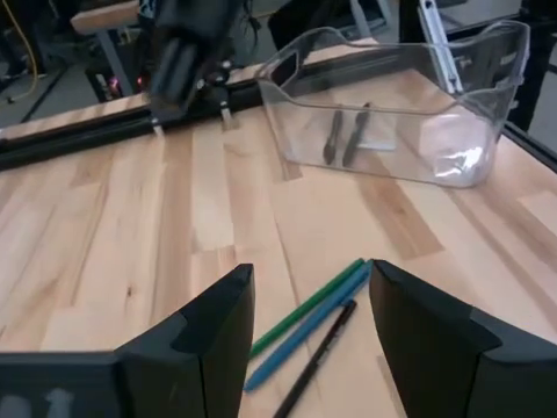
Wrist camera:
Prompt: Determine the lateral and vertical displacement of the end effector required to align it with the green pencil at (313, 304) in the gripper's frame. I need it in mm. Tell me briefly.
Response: That's 20 millimetres to the right and 116 millimetres down.

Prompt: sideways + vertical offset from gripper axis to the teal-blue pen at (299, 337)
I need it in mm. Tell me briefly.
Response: Move 8 millimetres to the right and 127 millimetres down.

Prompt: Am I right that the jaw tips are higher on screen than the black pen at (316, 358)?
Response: Yes.

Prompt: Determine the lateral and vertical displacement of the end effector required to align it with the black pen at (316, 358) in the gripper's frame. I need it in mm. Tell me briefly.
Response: That's 18 millimetres to the right and 132 millimetres down.

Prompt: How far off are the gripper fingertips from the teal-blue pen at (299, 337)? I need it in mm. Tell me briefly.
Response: 185 millimetres, roughly.

